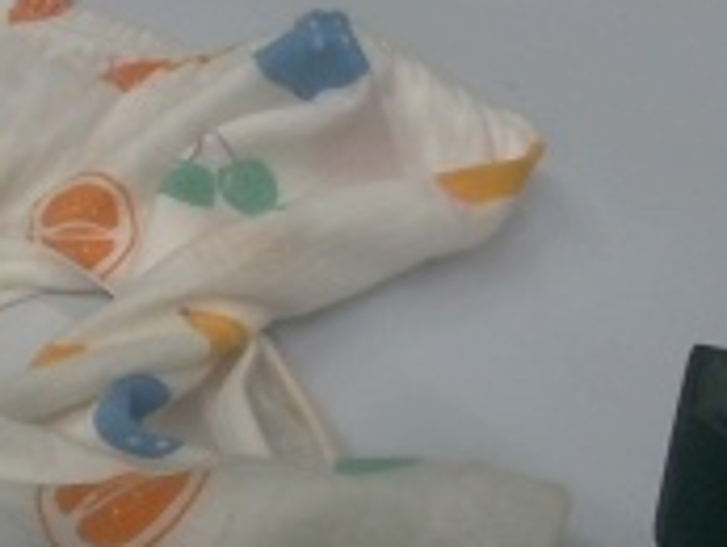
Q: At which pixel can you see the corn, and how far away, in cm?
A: I don't see the corn anywhere in the frame.
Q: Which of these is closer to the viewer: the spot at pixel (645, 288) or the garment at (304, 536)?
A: The garment at (304, 536)
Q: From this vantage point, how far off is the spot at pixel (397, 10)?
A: Around 29 centimeters
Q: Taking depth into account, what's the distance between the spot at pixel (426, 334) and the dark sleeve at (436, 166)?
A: I can't tell, because I don't see any dark sleeve.
